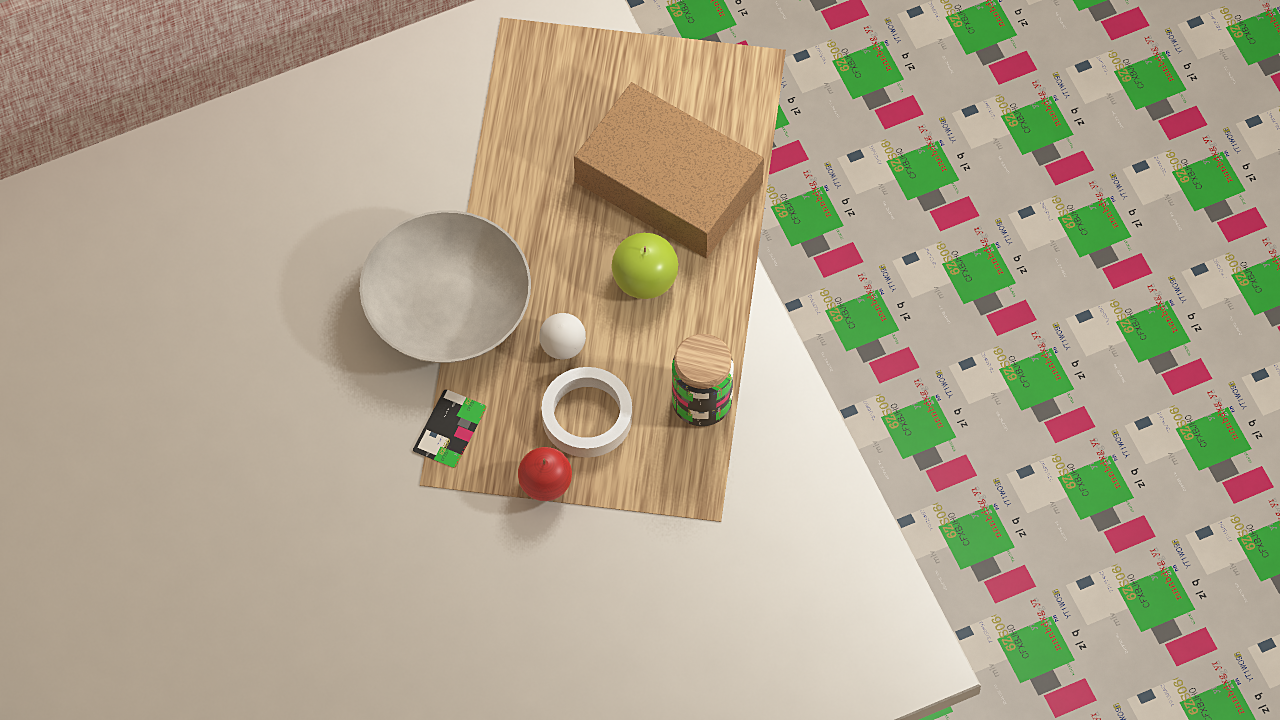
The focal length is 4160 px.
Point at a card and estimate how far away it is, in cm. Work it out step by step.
Position in the image: (449, 428)
Opposite edges: (433, 459), (466, 397)
Apparent size = √((466 − 433)² + (459 − 397)²) = 70 px
Real size ≈ 8.3 cm
Distance from the camera = focal length × real size ÷ apparent size = 4160 × 8.3 ÷ 70 = 493.3 cm
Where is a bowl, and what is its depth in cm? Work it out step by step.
Position in the image: (445, 286)
Opposite edges: (360, 286), (530, 286)
Apparent size = 530 − 360 = 170 px
Real size ≈ 19.5 cm
Distance from the camera = focal length × real size ÷ apparent size = 4160 × 19.5 ÷ 170 = 477.2 cm
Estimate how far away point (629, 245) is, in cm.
474.9
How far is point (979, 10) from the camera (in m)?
5.779
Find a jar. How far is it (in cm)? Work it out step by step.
Position in the image: (702, 380)
Opposite edges: (672, 380), (732, 380)
Apparent size = 732 − 672 = 60 px
Real size ≈ 6.7 cm
Distance from the camera = focal length × real size ÷ apparent size = 4160 × 6.7 ÷ 60 = 464.5 cm
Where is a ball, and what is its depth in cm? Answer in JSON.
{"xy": [562, 336], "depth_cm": 471.5}
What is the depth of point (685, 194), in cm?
478.4
